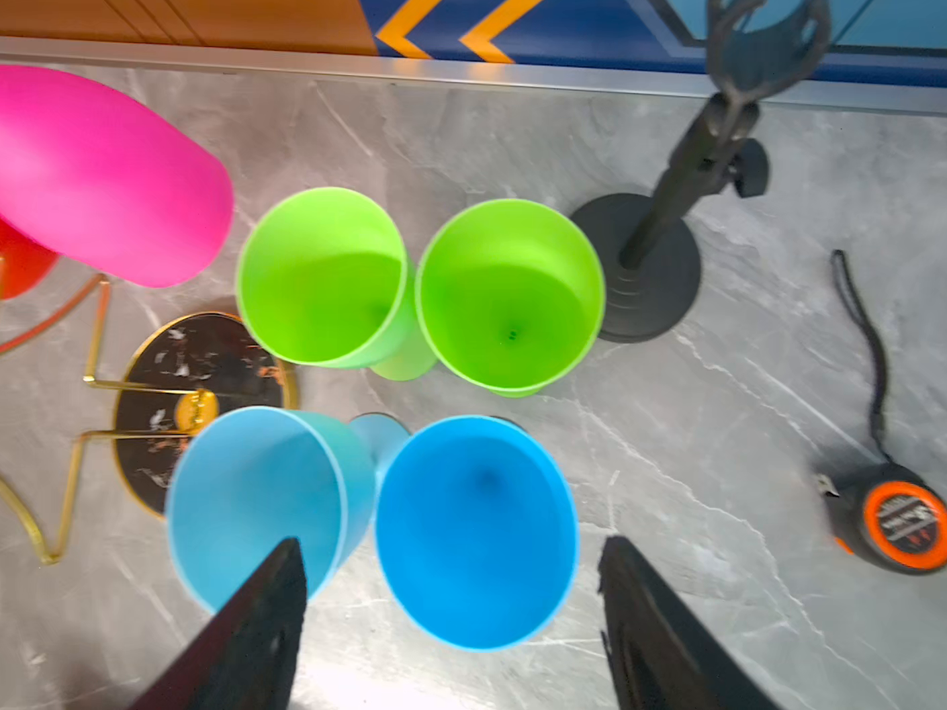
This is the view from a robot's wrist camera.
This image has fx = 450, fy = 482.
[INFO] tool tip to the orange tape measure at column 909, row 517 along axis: 12.3cm.
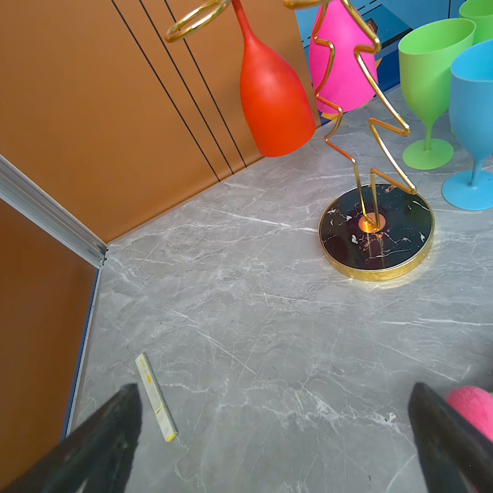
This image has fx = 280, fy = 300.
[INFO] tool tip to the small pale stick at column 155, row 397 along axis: 18.0cm.
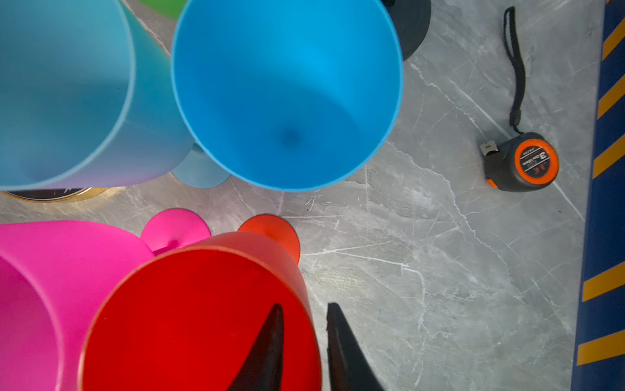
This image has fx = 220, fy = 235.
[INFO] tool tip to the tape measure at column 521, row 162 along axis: 14.8cm.
